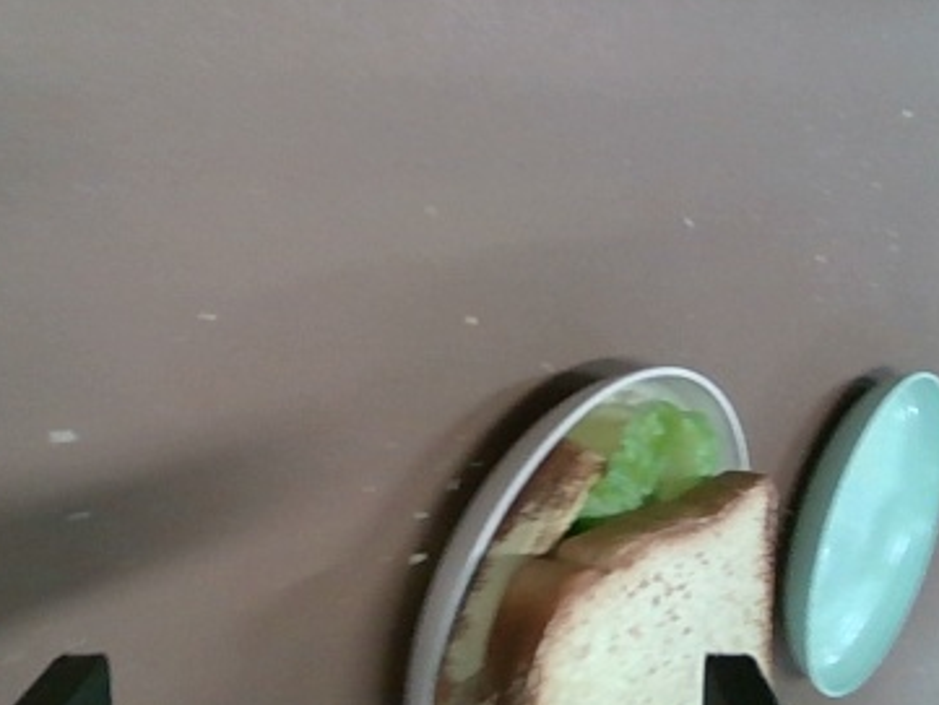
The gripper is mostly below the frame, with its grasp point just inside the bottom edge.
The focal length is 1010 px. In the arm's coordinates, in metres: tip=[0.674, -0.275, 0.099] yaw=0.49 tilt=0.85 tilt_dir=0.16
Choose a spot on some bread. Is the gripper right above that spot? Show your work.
Bread: at (607, 623)
Spot straight below the gripper: (83, 462)
Error right in the picture: about 0.123 m
Error up in the picture: about -0.082 m
Picture right, in the arm's axes = (cos(yaw), sin(yaw)) = (cos(0.49), sin(0.49)) = (0.882, 0.471)
Picture up, in the arm's axes = (-sin(yaw), cos(yaw)) = (-0.471, 0.882)
Move = error right * picture right + error up * picture up = 0.123 * (0.882, 0.471) + (-0.082) * (-0.471, 0.882) = (0.147, -0.014) m
New position = tip + move = (0.674, -0.275) + (0.147, -0.014) = (0.821, -0.289) m
Distance to move = sqrt(0.147^2 + (-0.014)^2) = 0.148 m
Lined up (within 0.02 m)? 0.148 >= 0.02, so no
